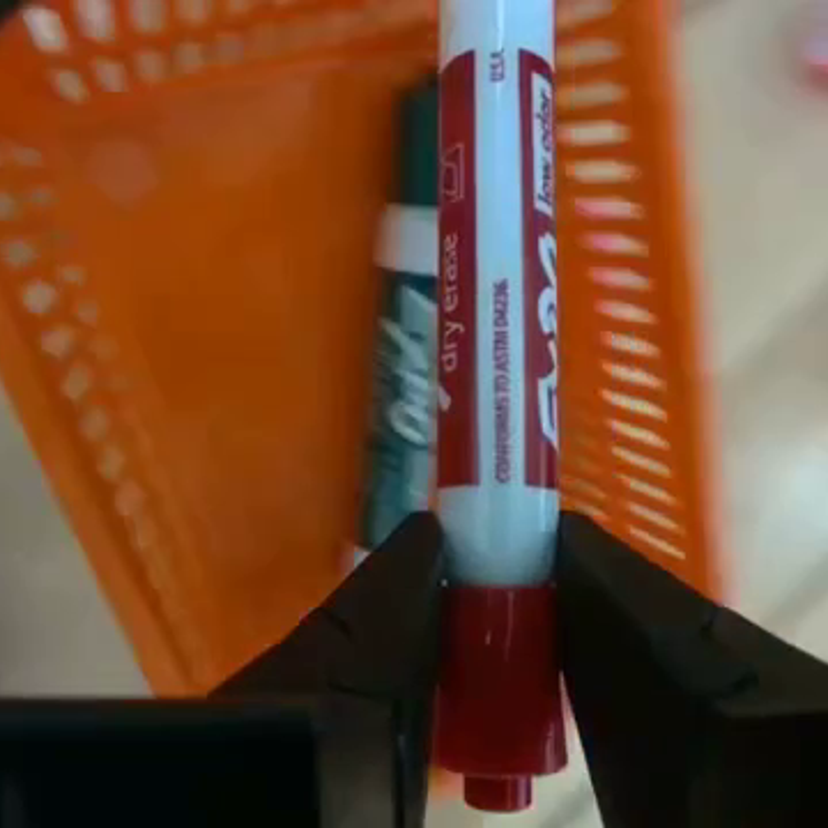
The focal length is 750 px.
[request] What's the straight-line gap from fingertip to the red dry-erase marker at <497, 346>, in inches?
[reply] Around 1.3 inches to the red dry-erase marker at <497, 346>.
